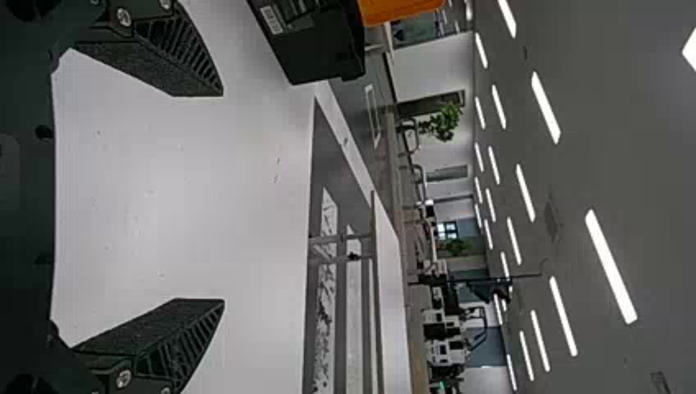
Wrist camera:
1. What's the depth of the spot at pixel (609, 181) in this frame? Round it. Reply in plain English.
It's roughly 3.7m from the lens.
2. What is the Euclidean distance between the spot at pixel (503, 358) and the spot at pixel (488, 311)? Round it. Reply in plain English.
About 1.5m apart.
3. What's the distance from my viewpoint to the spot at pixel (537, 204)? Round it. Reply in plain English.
Around 6.6m.
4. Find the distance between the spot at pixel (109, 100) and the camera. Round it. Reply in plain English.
Roughly 0.3m from the viewpoint.
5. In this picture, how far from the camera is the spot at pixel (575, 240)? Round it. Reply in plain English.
Looks like 4.9m.
